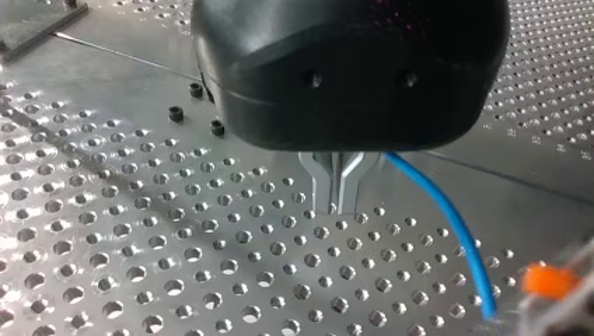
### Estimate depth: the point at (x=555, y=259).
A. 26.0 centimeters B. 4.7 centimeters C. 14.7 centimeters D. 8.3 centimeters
A

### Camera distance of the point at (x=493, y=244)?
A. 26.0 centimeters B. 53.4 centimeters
A

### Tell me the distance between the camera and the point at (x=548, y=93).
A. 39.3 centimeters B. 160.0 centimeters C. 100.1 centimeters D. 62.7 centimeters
A

